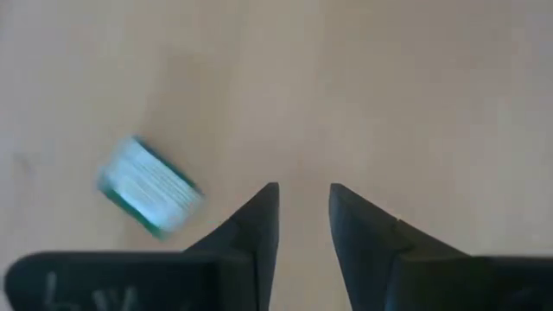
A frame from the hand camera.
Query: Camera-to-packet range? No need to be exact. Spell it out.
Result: sixteen centimetres
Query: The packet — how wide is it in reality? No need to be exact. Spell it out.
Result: four centimetres
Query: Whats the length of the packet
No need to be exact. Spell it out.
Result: six centimetres
